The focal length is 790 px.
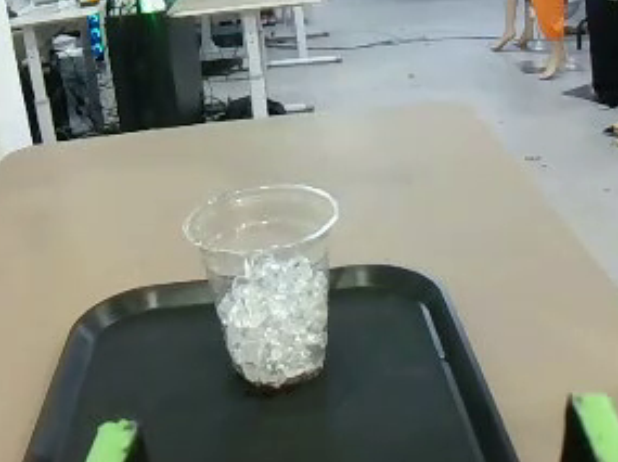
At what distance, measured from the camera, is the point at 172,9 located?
111.90 inches

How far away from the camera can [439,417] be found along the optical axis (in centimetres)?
42.0

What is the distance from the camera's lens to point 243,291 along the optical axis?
427 mm

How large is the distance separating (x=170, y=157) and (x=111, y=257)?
238mm

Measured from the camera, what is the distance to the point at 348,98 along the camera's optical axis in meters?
4.195

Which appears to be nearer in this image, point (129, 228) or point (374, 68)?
point (129, 228)

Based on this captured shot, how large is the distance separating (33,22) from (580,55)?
320.1 centimetres

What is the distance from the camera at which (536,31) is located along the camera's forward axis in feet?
15.458

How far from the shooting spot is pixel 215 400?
45.7 centimetres

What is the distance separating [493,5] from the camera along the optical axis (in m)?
6.027

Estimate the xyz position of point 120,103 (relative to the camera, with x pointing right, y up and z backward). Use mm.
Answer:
(-778, 524, -3169)

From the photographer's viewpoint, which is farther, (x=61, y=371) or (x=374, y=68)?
(x=374, y=68)

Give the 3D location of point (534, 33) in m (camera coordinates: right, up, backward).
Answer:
(1.435, 1.231, -4.760)

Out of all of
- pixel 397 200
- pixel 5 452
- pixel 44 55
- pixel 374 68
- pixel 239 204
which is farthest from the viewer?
pixel 374 68

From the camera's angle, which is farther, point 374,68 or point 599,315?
point 374,68

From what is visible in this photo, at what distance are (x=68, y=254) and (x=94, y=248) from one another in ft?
0.080

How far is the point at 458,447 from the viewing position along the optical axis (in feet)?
1.295

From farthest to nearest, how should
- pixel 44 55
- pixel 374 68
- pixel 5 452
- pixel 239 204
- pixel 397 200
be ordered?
pixel 374 68 → pixel 44 55 → pixel 397 200 → pixel 239 204 → pixel 5 452

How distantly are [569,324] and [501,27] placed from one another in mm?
5156

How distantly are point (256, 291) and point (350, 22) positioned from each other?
5.608 meters

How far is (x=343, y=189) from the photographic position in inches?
28.50

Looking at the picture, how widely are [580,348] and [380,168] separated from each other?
348 mm

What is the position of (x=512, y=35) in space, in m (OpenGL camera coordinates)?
(1.274, 1.198, -4.703)
